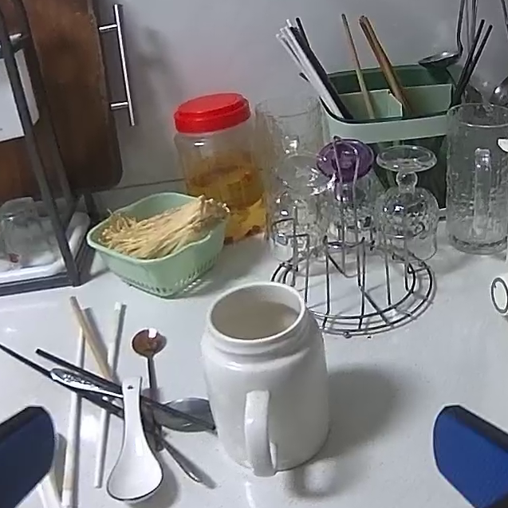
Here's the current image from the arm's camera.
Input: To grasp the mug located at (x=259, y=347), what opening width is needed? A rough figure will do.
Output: 8 centimetres wide.
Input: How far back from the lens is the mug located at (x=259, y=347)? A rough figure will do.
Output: Somewhere near 37 centimetres.
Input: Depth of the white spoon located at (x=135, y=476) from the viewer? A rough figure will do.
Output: Its depth is about 43 centimetres.
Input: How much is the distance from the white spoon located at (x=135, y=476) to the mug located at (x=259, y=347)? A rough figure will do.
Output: Straight line: 16 centimetres.
